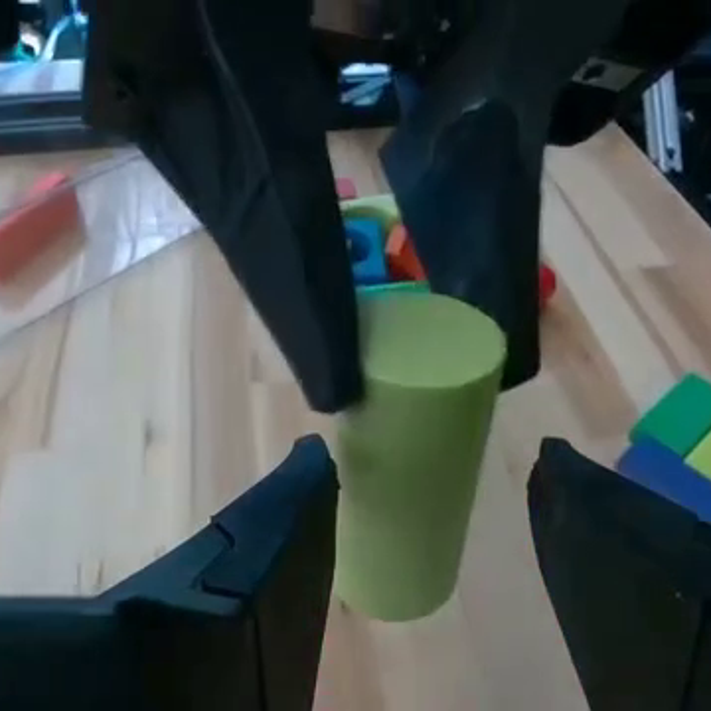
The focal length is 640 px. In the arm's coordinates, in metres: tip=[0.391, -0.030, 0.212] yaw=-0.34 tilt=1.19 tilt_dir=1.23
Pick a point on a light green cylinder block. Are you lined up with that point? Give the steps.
Light green cylinder block: at (415, 455)
Where the gripper would land, going straight down: (430, 473)
Error right in the picture ≈ -0.003 m
Error up in the picture ≈ -0.001 m
Picture right, in the arm's axes = (cos(yaw), sin(yaw)) = (cos(-0.34), sin(-0.34)) = (0.943, -0.333)
Picture up, in the arm's axes = (-sin(yaw), cos(yaw)) = (0.333, 0.943)
Move = error right × picture right + error up × picture up = -0.003 × (0.943, -0.333) + (-0.001) × (0.333, 0.943) = (-0.003, 0.000) m
Goal = tip + move = (0.391, -0.030) + (-0.003, 0.000) = (0.388, -0.030) m
Distance to move = √((-0.003)² + 0.000²) = 0.003 m
Lined up (within 0.02 m)? 0.003 < 0.02, so yes
